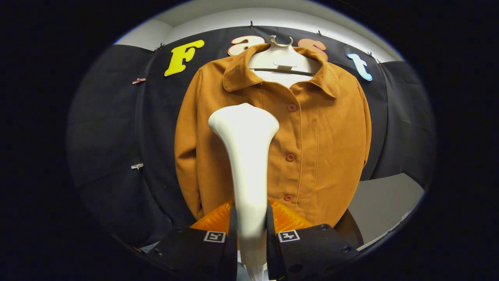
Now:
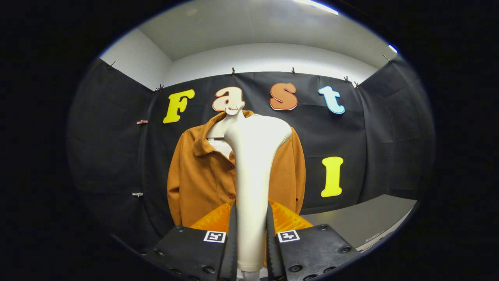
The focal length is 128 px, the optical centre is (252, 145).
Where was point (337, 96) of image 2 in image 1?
[364, 64]
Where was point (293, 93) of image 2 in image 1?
[323, 50]
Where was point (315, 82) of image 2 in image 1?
[343, 47]
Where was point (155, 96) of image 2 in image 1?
[154, 55]
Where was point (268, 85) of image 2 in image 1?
[294, 38]
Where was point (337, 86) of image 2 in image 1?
[363, 57]
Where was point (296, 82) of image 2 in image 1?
[324, 42]
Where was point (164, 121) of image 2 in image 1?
[166, 73]
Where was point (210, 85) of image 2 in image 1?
[223, 36]
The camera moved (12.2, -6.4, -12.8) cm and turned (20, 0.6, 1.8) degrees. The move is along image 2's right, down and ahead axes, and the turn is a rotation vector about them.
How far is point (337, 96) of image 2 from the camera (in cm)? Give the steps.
In image 1: (364, 64)
Lens distortion: too large to triangulate
Estimated depth ≈ 77.6 cm
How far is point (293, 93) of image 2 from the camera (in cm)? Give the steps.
In image 1: (323, 50)
Lens distortion: too large to triangulate
Estimated depth ≈ 81.5 cm
